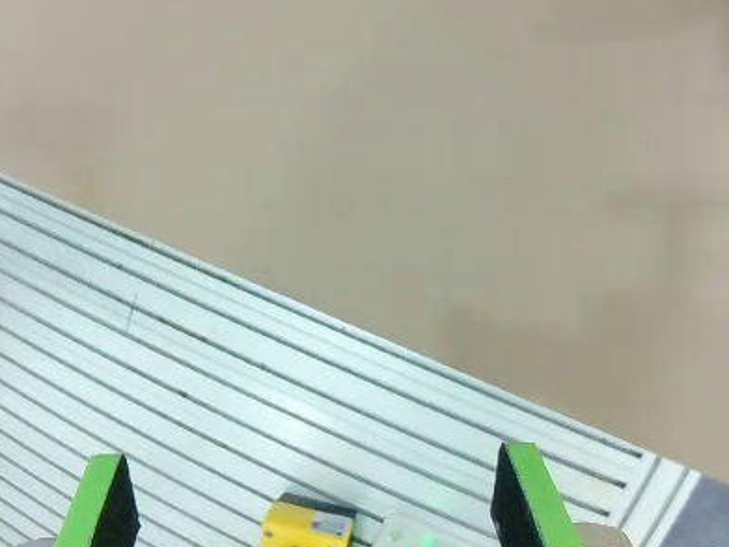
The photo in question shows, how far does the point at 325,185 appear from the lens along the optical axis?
0.41 meters

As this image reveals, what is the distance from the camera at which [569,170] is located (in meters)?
0.38

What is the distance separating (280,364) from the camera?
58.6cm

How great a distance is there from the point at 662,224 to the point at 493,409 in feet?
0.78

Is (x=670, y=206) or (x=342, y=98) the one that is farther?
(x=342, y=98)

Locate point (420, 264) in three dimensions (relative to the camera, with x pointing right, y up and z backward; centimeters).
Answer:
(3.4, 0.6, -40.9)

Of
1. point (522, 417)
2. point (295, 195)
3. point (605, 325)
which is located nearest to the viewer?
point (605, 325)

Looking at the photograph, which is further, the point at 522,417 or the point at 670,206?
the point at 522,417

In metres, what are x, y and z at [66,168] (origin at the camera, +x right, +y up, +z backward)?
(-0.213, 0.076, -0.449)

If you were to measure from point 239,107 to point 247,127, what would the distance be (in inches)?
0.56

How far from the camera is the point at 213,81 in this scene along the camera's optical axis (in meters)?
0.42

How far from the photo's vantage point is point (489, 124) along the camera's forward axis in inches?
15.24

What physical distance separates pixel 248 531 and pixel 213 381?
156mm

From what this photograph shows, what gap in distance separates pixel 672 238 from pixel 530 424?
0.23 meters

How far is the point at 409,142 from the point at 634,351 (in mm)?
186

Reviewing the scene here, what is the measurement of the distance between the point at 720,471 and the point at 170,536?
52.1 cm

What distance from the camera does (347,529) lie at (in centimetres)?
55.5

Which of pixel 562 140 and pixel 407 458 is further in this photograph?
pixel 407 458

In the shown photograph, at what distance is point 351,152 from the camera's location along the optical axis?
407 mm

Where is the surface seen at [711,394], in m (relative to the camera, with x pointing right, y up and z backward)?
(0.219, -0.075, -0.383)

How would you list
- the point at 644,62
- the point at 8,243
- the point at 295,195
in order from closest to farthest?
the point at 644,62
the point at 295,195
the point at 8,243

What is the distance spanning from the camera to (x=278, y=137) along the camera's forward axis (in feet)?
1.36

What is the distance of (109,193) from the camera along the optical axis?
44.5 centimetres
